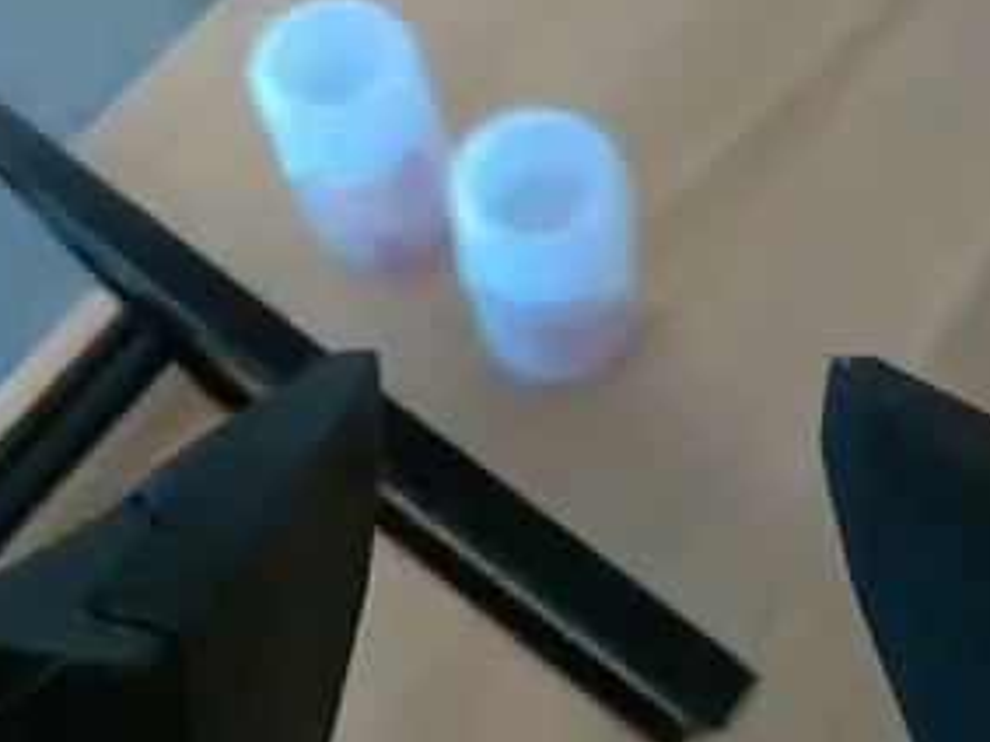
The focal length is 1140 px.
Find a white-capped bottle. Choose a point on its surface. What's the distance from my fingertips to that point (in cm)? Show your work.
Where the fingertips would meet: at (626, 410), depth ≈ 11.0 cm
White-capped bottle: at (341, 78), depth ≈ 21.8 cm
Ahead = object depth − fingertip depth = 21.8 − 11.0 = 10.8 cm
Right of the fingertips ≈ -4.5 cm
Down from the fingertips ≈ -4.5 cm
Total distance = √(ahead² + right² + down²) = √(10.8² + (-4.5)² + (-4.5)²) = 12.5 cm
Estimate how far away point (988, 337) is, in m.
0.391
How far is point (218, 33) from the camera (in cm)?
28.9
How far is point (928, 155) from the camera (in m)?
0.261
